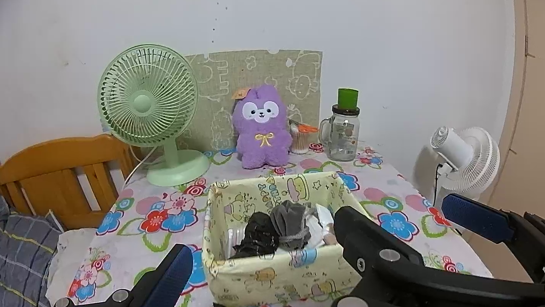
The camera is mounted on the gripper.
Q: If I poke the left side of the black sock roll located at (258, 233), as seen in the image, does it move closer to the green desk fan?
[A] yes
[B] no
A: B
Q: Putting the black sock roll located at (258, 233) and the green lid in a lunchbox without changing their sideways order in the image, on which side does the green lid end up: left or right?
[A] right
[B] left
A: A
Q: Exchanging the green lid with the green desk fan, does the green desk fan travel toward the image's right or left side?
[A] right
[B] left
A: A
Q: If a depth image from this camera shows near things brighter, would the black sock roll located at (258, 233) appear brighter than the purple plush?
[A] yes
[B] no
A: A
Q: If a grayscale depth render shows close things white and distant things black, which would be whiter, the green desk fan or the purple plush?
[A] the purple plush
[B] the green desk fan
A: B
